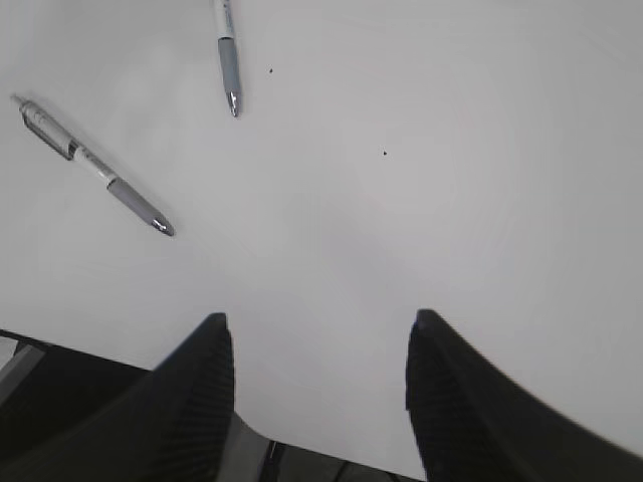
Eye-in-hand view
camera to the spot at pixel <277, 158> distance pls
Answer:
~36.3 cm.
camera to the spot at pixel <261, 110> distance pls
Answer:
~36.4 cm.
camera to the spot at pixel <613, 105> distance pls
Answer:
~37.1 cm.
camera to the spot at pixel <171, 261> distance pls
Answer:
~35.8 cm.
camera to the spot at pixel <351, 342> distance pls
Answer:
~36.1 cm.
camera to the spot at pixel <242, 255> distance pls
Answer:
~36.0 cm.
